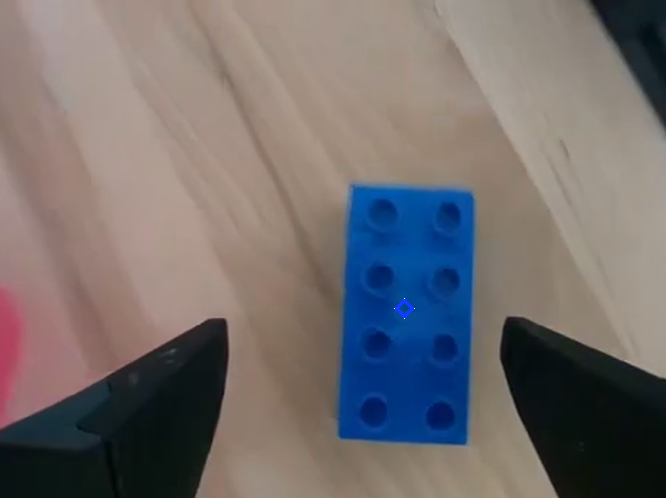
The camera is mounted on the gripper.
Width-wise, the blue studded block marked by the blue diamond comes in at 3.1 centimetres.
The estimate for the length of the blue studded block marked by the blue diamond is 6.2 centimetres.
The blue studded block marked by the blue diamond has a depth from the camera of 11.5 centimetres.
